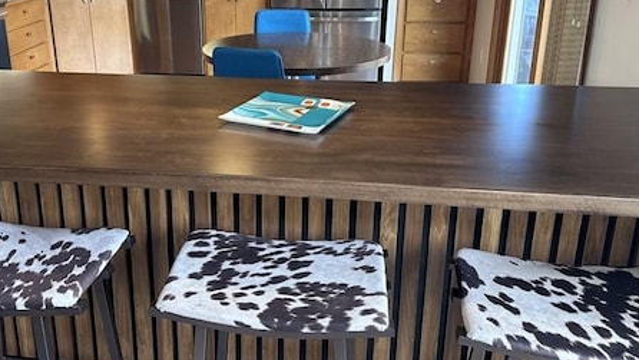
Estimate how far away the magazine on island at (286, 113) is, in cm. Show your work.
Edge pixels: (218, 117), (354, 102)
Actual size ≈ 38.5 cm
Size in pixels = √((354 - 218)² + (117 - 102)²) = 137 px
Focal length ≈ 610 px
Distance from the camera = focal length × actual size / size in pixels = 610 × 38.5 / 137 = 171.4 cm
